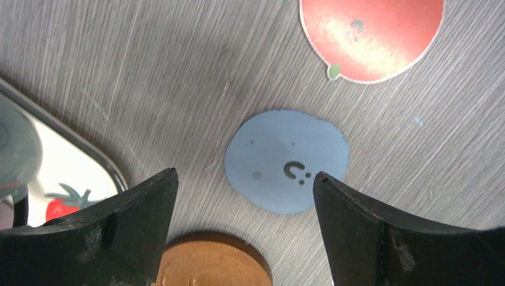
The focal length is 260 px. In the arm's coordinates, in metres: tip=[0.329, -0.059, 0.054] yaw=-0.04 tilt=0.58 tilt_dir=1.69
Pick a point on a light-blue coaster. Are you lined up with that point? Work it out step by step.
Light-blue coaster: at (288, 145)
Where the gripper would land: (250, 154)
Error right in the image ≈ 0.027 m
Error up in the image ≈ 0.007 m
Image right, in the arm's axes = (cos(yaw), sin(yaw)) = (cos(-0.04), sin(-0.04)) = (0.999, -0.040)
Image up, in the arm's axes = (-sin(yaw), cos(yaw)) = (0.040, 0.999)
Move = error right · image right + error up · image up = 0.027 · (0.999, -0.040) + 0.007 · (0.040, 0.999) = (0.027, 0.006) m
Target = tip + move = (0.329, -0.059) + (0.027, 0.006) = (0.356, -0.053) m
Distance to move = √(0.027² + 0.006²) = 0.028 m
Lined up (within 0.02 m)? 0.028 ≥ 0.02, so no
